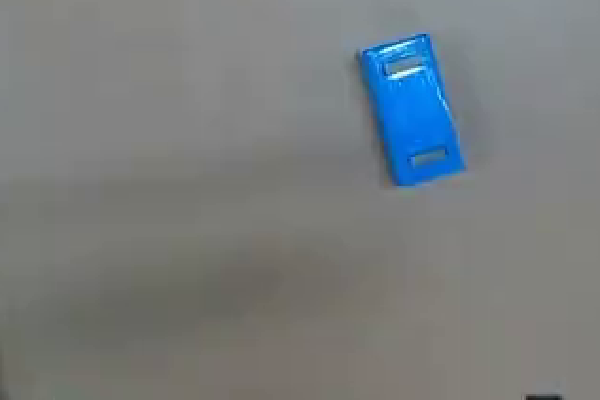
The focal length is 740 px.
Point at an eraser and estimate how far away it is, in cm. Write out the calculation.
Pixel: (411, 110)
Edges: (393, 42), (431, 181)
Span in the image = √((431 − 393)² + (181 − 42)²) = 144 px
Real span ≈ 10.8 cm
Depth = focal length × real span ÷ span in the image = 740 × 10.8 ÷ 144 = 55.5 cm
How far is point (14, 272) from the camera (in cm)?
59.4
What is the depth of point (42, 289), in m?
0.595
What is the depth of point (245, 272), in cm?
59.5
